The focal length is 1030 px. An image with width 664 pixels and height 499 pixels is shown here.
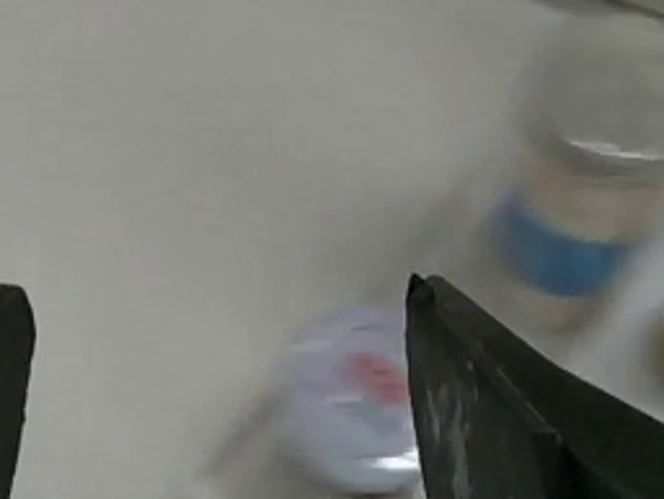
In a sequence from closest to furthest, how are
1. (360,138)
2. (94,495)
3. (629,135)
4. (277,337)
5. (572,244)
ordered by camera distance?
(629,135)
(572,244)
(94,495)
(277,337)
(360,138)

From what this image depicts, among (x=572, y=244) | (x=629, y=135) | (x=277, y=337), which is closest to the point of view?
(x=629, y=135)

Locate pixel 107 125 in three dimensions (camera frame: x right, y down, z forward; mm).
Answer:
(-110, -60, 489)

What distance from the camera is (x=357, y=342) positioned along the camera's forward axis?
1.117 feet

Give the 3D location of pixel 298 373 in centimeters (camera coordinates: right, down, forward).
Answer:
(-1.1, 4.0, 33.7)

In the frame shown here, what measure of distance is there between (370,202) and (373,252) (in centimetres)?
2.5

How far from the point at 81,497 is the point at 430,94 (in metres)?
0.244

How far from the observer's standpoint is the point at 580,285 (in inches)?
15.76

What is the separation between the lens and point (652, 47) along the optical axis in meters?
0.323

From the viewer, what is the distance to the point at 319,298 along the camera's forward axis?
452 mm

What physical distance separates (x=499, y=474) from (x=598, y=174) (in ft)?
0.778

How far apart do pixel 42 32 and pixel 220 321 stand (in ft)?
0.613

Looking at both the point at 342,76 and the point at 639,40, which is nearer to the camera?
the point at 639,40

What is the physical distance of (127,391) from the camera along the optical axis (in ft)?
1.427

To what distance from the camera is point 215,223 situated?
1.534 feet

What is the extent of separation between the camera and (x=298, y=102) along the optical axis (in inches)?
19.45

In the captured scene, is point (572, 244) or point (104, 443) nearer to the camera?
point (572, 244)

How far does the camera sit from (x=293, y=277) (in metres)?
0.456

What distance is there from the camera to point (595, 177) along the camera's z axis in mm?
323

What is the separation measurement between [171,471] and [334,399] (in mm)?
118

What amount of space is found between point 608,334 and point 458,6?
182 millimetres

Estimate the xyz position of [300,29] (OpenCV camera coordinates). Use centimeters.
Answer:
(-1.6, -11.1, 51.2)

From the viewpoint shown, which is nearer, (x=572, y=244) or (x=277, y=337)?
(x=572, y=244)
